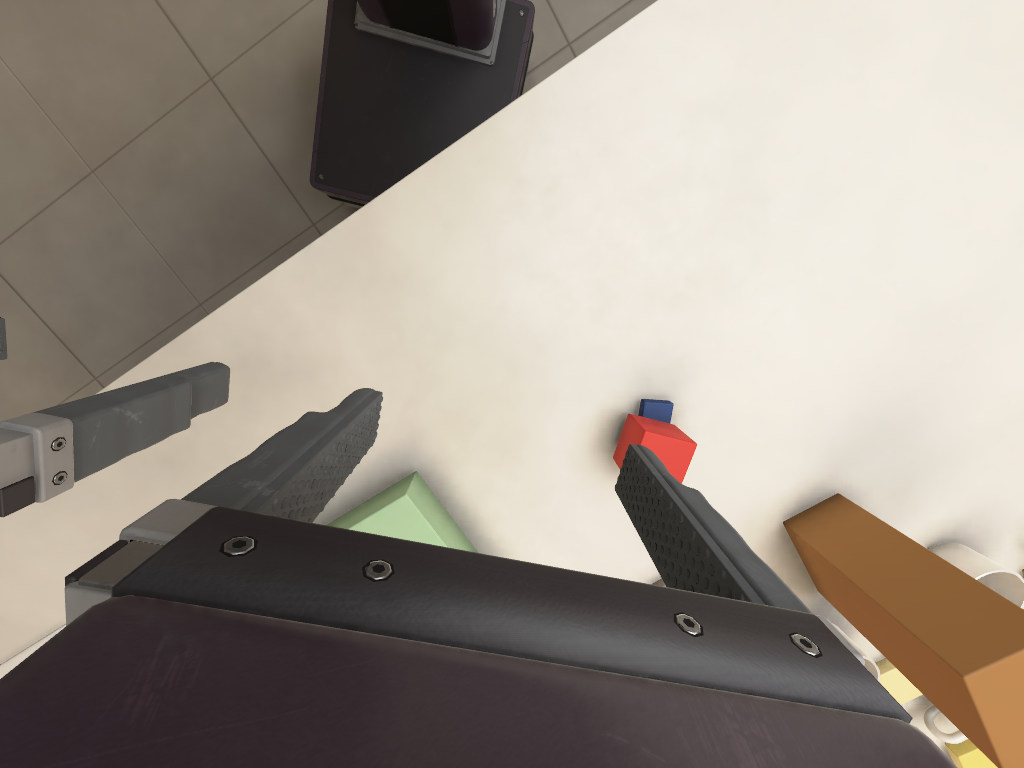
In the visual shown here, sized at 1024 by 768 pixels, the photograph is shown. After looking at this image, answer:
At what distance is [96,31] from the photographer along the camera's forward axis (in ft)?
3.240

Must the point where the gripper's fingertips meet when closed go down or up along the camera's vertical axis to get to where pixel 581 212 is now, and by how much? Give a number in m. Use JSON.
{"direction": "up", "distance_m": 0.211}

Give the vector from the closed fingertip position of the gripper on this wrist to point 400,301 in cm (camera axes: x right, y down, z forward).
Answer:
(-12.1, -11.9, 27.5)

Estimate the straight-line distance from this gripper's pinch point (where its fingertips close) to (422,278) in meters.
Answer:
0.320

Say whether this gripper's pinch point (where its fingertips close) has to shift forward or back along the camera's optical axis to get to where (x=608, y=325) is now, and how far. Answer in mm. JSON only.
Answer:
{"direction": "forward", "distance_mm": 288}

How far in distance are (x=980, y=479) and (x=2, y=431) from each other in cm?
87.9

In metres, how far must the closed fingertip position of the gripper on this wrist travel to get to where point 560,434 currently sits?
0.327

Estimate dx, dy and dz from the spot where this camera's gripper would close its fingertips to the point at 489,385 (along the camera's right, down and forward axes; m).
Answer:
(-0.023, -0.024, 0.302)

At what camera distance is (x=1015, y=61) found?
0.416m

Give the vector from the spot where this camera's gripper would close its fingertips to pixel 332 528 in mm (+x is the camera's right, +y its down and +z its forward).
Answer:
(-26, -2, -115)

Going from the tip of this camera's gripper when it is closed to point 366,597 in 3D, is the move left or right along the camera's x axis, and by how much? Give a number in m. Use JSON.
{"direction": "left", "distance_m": 0.016}

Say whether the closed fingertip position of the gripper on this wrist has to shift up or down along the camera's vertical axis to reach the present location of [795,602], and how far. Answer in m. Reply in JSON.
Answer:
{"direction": "down", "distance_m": 0.025}

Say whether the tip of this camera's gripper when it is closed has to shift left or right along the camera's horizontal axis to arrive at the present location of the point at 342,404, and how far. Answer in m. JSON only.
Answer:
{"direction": "left", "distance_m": 0.059}

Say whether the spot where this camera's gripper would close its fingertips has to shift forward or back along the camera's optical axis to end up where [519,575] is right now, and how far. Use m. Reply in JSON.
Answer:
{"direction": "back", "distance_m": 0.115}

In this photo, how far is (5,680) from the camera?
38mm

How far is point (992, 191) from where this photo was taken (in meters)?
0.446

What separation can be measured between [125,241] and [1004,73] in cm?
169.4

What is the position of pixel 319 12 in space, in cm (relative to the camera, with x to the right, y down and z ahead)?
(-46.6, -89.9, 99.0)

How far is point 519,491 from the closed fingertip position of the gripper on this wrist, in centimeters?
35.5

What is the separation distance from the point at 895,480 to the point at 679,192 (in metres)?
0.467
